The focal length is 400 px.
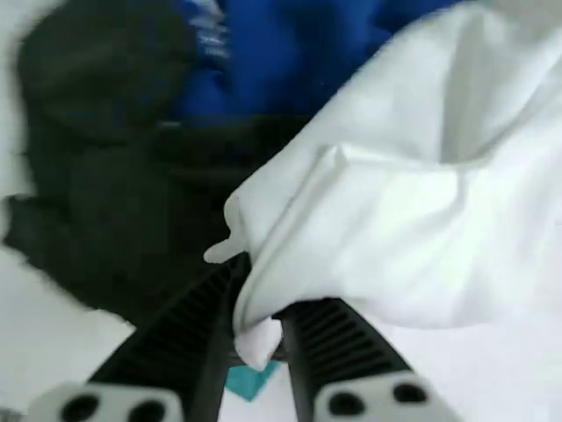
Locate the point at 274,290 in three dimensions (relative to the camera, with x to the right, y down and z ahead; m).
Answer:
(-0.002, 0.022, 0.112)

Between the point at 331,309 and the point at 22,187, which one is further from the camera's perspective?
the point at 22,187

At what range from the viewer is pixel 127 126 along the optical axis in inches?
8.49

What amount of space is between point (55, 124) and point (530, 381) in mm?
330

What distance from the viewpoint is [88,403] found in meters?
0.074

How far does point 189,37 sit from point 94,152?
0.080 metres

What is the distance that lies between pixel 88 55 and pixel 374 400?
0.698 ft

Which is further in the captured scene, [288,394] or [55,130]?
[288,394]

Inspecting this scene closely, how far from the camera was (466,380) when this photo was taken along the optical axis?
26.3 cm

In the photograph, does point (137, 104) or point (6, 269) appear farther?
point (6, 269)

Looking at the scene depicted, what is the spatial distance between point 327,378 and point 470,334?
211 millimetres

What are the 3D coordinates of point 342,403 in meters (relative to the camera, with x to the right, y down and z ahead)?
(0.012, 0.037, 0.076)

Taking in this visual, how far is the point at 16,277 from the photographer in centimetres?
27.8

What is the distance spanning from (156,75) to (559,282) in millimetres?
266

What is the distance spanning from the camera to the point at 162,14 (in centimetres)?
20.4

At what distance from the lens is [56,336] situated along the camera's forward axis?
0.288 metres

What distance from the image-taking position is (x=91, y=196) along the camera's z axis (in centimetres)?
21.8

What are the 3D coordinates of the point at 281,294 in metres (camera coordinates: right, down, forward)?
(0.000, 0.023, 0.112)

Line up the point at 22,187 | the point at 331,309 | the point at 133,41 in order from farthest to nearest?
the point at 22,187
the point at 133,41
the point at 331,309

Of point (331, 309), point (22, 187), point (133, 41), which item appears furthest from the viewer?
point (22, 187)

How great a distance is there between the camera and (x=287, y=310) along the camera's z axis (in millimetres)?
111

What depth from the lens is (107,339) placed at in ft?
0.934

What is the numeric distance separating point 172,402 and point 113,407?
1.0 centimetres
